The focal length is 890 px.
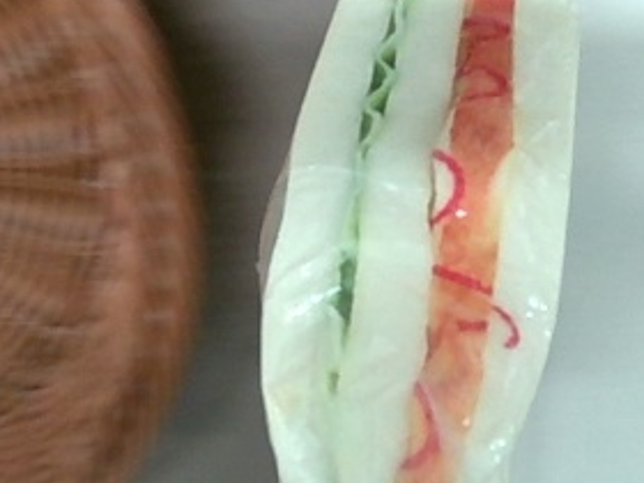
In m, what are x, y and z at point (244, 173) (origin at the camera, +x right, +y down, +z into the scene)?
(-0.024, -0.023, 0.301)

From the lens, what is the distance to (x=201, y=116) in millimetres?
296

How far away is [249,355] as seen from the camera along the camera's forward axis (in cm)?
32.6

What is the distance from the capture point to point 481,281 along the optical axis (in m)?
0.136

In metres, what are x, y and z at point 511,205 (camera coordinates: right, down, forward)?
(0.030, -0.006, 0.138)

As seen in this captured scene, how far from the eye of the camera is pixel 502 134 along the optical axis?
0.145 meters

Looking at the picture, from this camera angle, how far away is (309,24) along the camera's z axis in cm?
28.0

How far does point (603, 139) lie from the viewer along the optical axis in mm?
276

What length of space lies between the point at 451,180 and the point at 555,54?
0.034 m

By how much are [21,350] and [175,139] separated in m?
0.124

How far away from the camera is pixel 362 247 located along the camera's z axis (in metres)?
0.137

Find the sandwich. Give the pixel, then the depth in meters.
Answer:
(419,256), 0.136 meters

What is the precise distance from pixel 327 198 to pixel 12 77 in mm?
181

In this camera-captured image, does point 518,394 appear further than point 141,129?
No

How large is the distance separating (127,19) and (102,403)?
12.7 centimetres

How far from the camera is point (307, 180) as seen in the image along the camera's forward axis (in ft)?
0.463

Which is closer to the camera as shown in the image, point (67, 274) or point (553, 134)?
point (553, 134)

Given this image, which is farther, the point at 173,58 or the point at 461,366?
the point at 173,58
